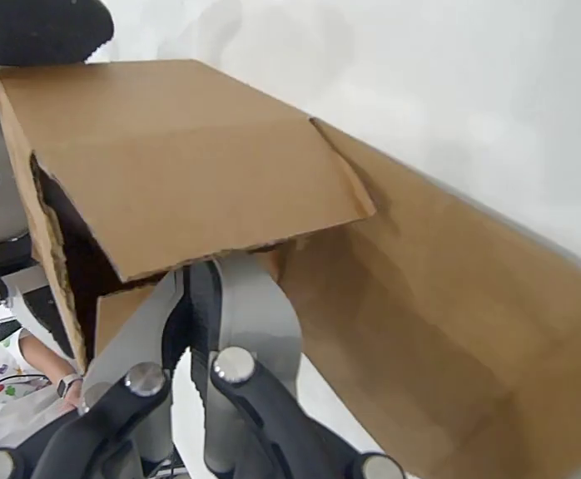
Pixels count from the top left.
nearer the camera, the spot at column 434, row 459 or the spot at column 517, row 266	spot at column 517, row 266
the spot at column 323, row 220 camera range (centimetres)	10.5
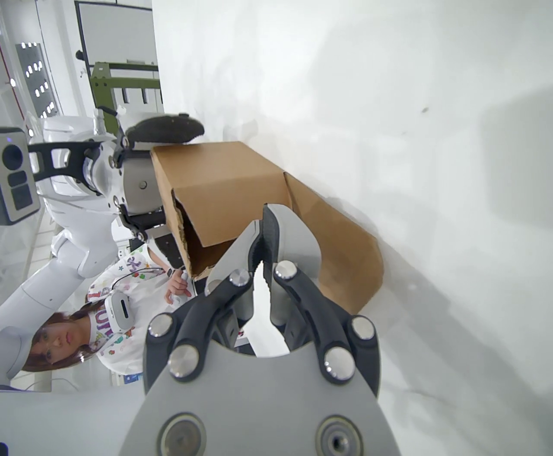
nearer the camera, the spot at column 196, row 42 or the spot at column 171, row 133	spot at column 171, row 133
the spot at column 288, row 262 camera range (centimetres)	8.9
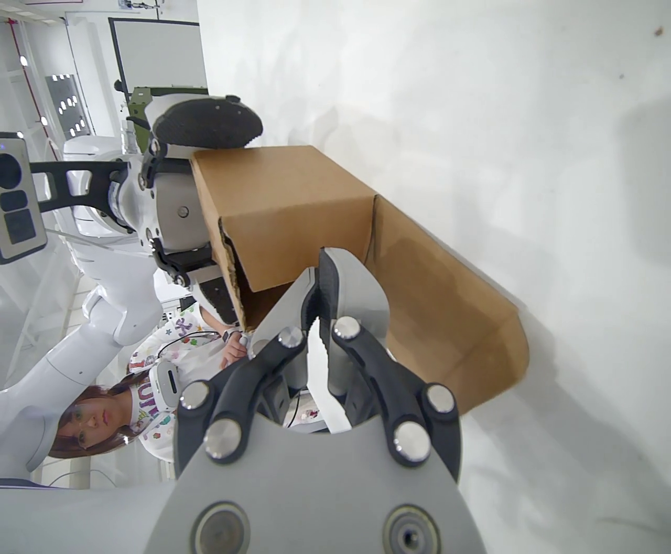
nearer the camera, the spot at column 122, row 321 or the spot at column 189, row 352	spot at column 122, row 321
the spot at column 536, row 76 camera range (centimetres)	6.6
